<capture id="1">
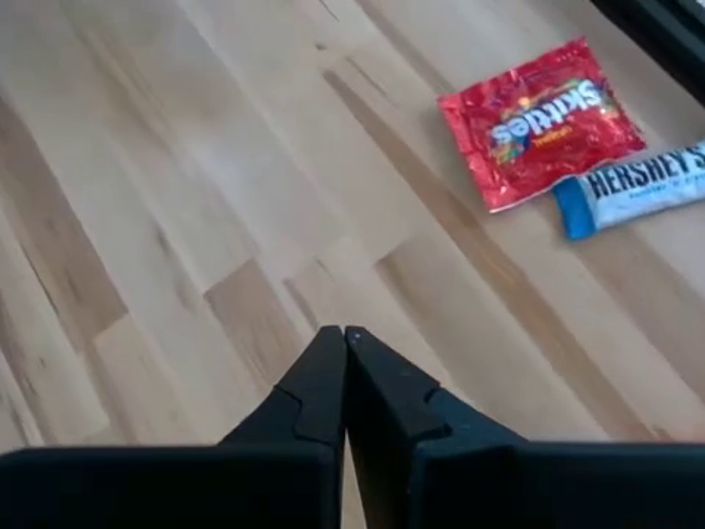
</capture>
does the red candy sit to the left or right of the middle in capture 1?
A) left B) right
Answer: B
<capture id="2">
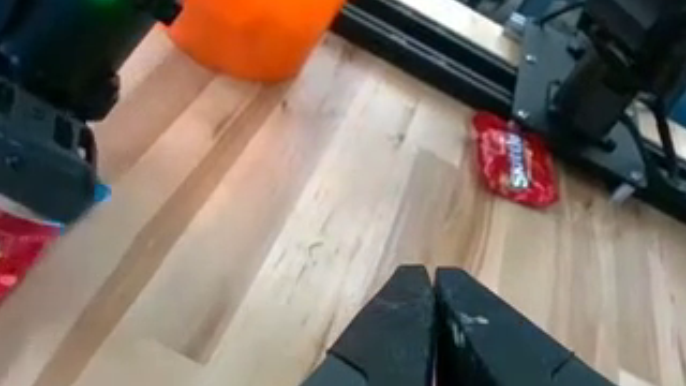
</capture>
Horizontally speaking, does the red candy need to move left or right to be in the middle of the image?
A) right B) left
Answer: B
